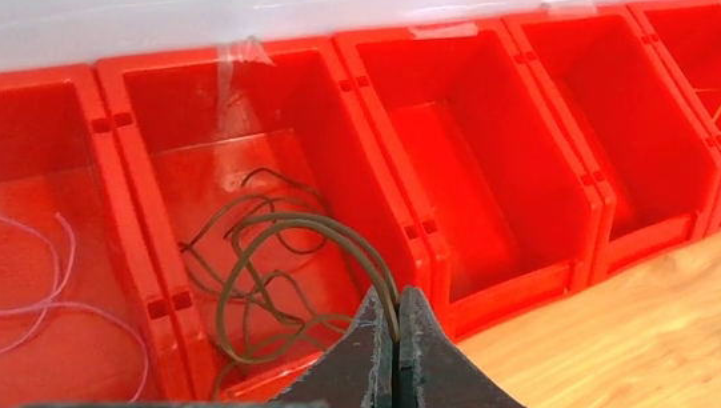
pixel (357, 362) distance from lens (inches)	3.7
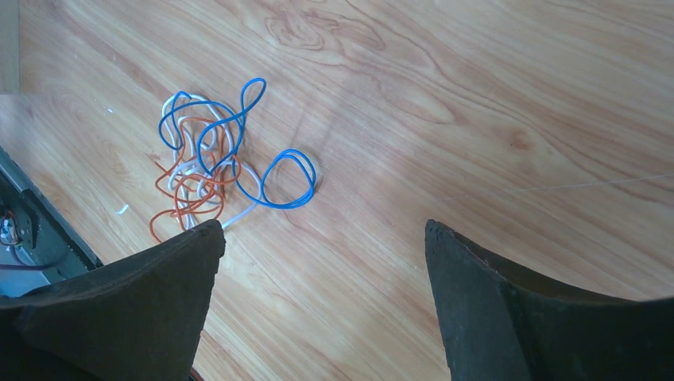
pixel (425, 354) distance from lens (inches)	8.2
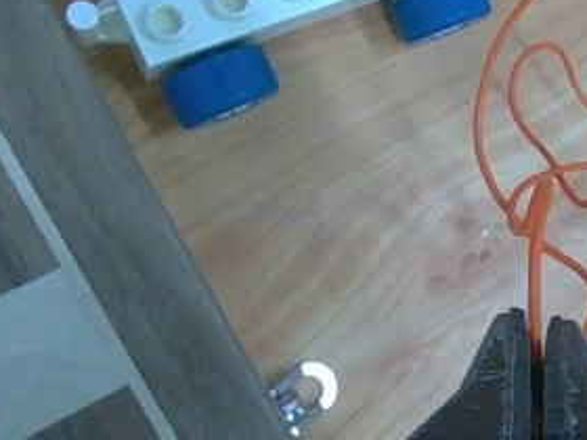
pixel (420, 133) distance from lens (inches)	10.5
